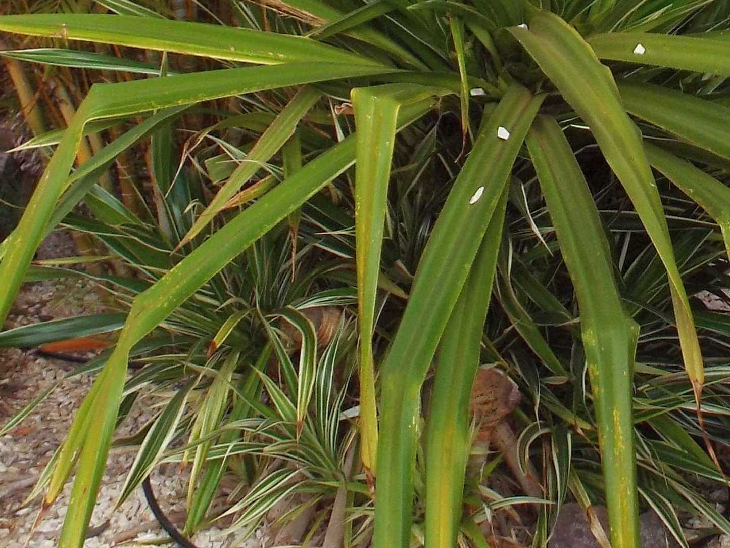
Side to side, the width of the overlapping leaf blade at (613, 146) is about 0.07 m.
